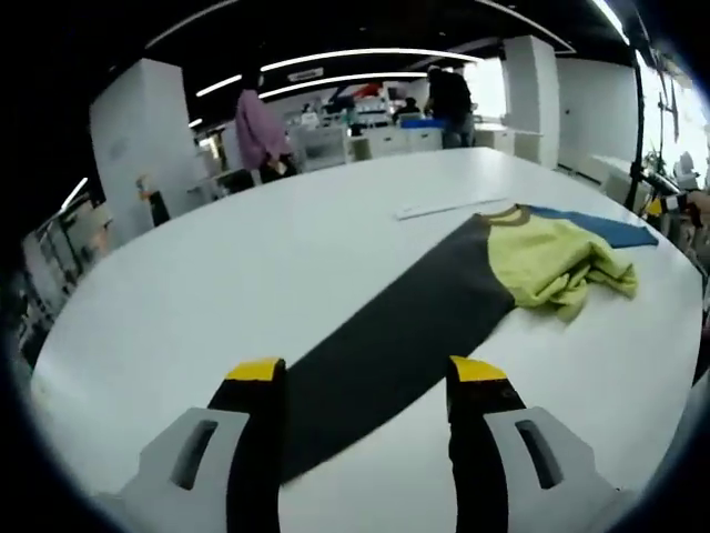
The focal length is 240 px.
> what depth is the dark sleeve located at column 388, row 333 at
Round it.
around 23 centimeters
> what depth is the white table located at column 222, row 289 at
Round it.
around 34 centimeters
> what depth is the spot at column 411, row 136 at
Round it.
around 212 centimeters
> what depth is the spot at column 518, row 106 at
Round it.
around 284 centimeters
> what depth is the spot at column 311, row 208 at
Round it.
around 57 centimeters
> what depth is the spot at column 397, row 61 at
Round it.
around 402 centimeters
